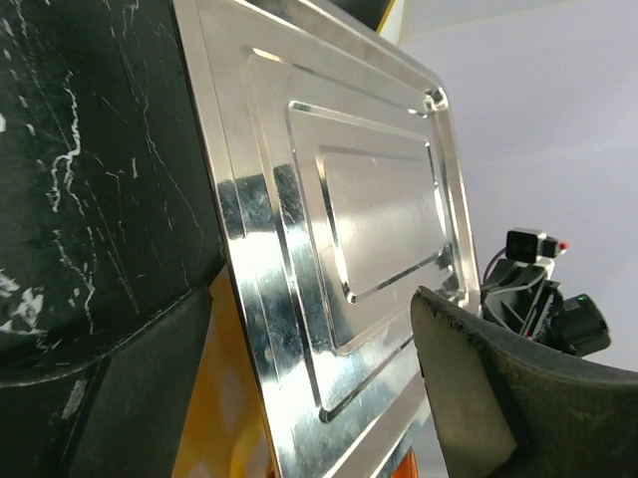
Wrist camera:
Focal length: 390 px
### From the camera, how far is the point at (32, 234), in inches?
roughly 4.2 inches

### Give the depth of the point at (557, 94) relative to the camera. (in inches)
roughly 27.4 inches

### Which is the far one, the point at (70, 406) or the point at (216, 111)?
the point at (216, 111)

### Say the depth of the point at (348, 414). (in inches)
roughly 7.5 inches

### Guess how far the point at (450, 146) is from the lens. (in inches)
roughly 15.6 inches

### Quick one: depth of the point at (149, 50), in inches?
roughly 7.0 inches

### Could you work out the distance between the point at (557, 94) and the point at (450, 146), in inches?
roughly 18.1 inches

